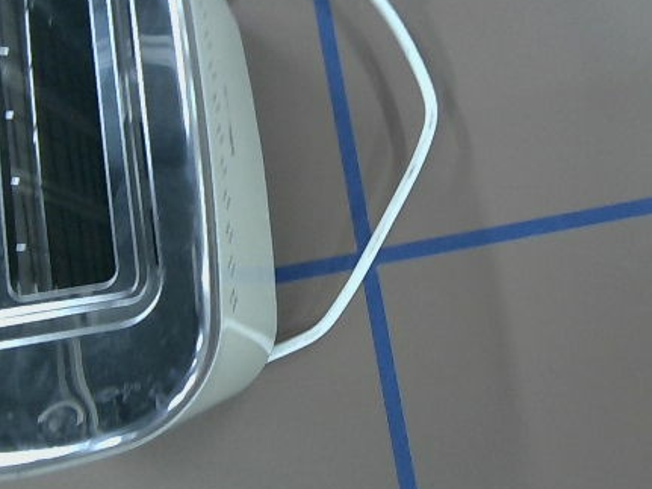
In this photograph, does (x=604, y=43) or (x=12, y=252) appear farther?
(x=604, y=43)

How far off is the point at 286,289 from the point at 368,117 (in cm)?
11.8

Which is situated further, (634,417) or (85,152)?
(634,417)

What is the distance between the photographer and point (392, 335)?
16.52 inches

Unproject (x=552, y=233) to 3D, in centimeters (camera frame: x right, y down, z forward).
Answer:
(13.8, -0.6, 41.9)

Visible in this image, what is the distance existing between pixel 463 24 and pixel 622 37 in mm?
101

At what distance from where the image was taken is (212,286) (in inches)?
9.80

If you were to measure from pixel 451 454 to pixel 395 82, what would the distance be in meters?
0.228

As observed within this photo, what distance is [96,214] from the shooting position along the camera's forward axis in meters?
0.354

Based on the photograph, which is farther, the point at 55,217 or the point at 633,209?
the point at 633,209

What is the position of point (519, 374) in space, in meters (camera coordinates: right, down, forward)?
(0.115, 0.077, 0.412)

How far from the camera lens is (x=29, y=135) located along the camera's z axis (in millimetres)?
287

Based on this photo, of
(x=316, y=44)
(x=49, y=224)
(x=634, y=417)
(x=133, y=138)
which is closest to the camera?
(x=133, y=138)

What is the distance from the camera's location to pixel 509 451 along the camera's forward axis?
40.8cm

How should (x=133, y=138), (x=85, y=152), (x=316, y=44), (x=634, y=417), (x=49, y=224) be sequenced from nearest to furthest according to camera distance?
(x=133, y=138)
(x=49, y=224)
(x=85, y=152)
(x=634, y=417)
(x=316, y=44)

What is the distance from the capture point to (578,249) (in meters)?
0.417

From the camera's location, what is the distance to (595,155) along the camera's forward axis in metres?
0.422

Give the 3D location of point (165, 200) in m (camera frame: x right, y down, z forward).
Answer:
(-0.056, -0.015, 0.251)

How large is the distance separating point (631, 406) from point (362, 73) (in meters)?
0.260

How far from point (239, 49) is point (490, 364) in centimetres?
23.4

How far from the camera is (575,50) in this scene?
43.0 centimetres

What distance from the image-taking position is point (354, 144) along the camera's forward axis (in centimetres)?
43.4

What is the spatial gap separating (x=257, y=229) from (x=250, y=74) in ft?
0.409
